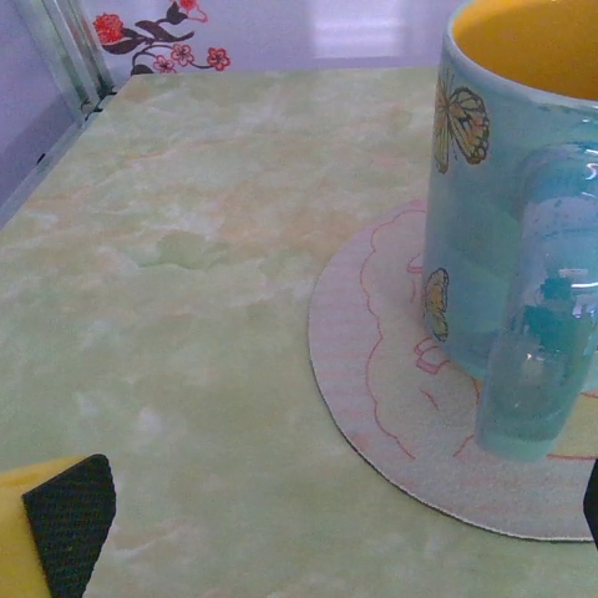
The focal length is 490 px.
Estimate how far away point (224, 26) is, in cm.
40.3
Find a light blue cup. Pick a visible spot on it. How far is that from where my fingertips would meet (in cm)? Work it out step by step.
Where the fingertips would meet: pixel (347, 451), depth ≈ 9.5 cm
Light blue cup: pixel (572, 208), depth ≈ 9.7 cm
Ahead = object depth - fingertip depth = 9.7 - 9.5 = 0.2 cm
Right of the fingertips ≈ 4.5 cm
Down from the fingertips ≈ -4.8 cm
Straight-line distance = √(ahead² + right² + down²) = √(0.2² + 4.5² + (-4.8)²) = 6.6 cm
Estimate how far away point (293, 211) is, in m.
0.270
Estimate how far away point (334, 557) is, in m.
0.152
